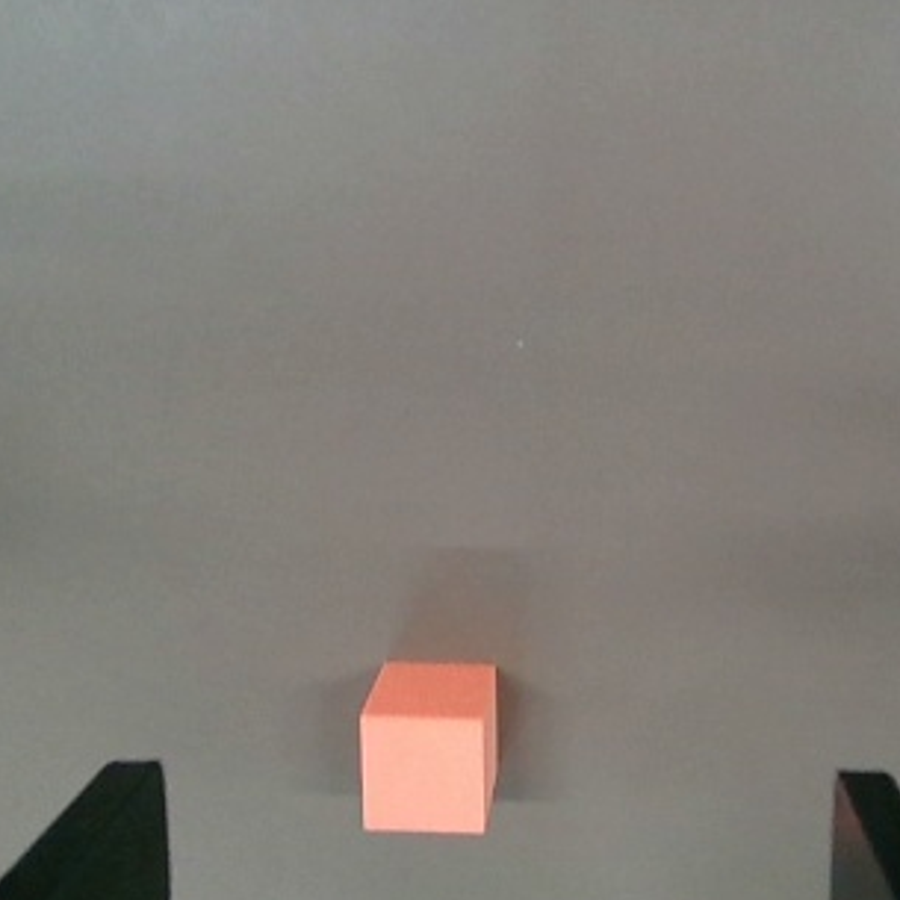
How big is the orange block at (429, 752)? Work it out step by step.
Actual span ≈ 8.4 cm
Opposite edges: (429, 662), (429, 830)
Span in pixels = 830 − 662 = 168 px
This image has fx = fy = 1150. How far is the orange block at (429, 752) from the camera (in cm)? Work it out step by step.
Depth = focal length × actual span / span in pixels = 1150 × 8.4 / 168 = 57.5 cm
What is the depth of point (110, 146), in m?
0.549
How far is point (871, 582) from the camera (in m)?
0.595
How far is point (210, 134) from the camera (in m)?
0.547
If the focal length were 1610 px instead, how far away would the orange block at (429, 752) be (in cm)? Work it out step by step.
Depth = focal length × actual span / span in pixels = 1610 × 8.4 / 168 = 80.5 cm
